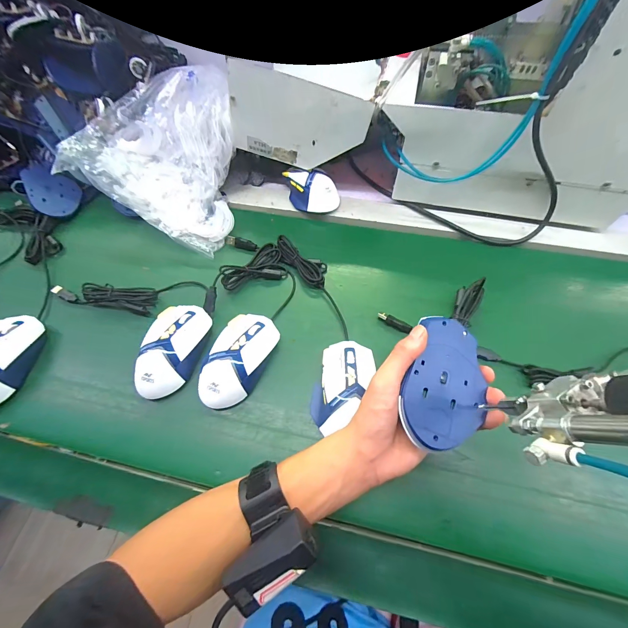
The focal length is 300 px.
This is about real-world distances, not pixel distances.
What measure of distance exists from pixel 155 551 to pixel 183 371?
0.574 feet

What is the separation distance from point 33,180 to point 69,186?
0.056 metres

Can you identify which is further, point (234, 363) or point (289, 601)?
point (289, 601)

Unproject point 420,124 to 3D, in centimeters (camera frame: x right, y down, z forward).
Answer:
(14.3, -25.4, 39.8)

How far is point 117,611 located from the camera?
20.8 centimetres

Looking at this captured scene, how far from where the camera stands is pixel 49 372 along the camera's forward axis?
38.7cm

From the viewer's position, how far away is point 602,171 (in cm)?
38.9

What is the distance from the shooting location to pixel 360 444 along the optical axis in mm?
253

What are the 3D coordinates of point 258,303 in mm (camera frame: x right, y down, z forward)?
(-81, -15, 431)

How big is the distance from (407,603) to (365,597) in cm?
3.8

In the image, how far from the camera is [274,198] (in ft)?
1.752

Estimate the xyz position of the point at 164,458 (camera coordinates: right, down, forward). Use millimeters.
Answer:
(-170, 164, 337)

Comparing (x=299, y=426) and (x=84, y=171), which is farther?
(x=84, y=171)

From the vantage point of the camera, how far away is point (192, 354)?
370 millimetres

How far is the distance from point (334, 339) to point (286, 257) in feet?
0.493

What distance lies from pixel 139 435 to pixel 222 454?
11.0 cm

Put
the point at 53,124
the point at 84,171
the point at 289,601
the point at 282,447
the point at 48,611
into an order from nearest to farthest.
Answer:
the point at 48,611
the point at 282,447
the point at 289,601
the point at 84,171
the point at 53,124

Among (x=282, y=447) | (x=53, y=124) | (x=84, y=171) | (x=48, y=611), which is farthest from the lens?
(x=53, y=124)

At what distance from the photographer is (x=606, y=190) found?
40.3 cm

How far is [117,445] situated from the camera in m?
0.359

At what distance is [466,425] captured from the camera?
0.249 metres

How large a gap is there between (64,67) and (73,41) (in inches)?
1.77
